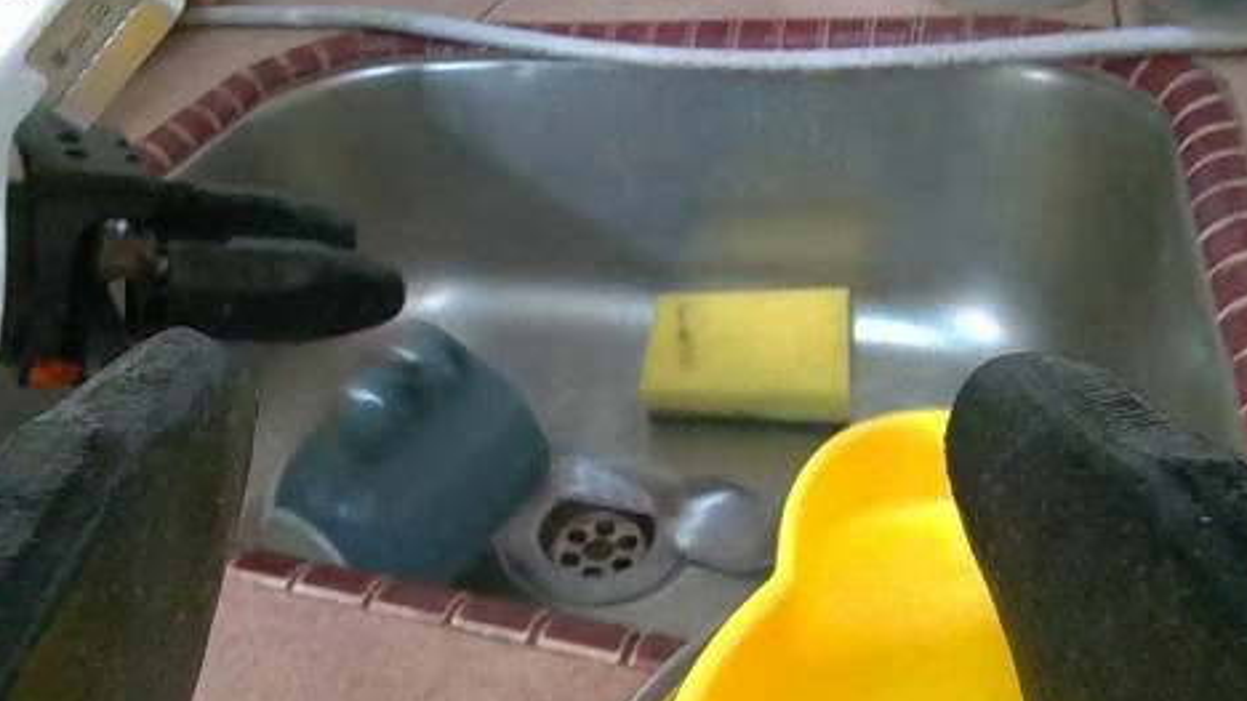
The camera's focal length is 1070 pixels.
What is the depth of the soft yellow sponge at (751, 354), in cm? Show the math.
Real size ≈ 9.3 cm
Opposite edges: (646, 354), (848, 354)
Size in pixels = 848 - 646 = 202 px
Depth = focal length · real size / size in pixels = 1070 · 9.3 / 202 = 49.3 cm
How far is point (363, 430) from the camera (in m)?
0.418
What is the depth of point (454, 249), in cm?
58.0
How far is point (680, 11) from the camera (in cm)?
50.8
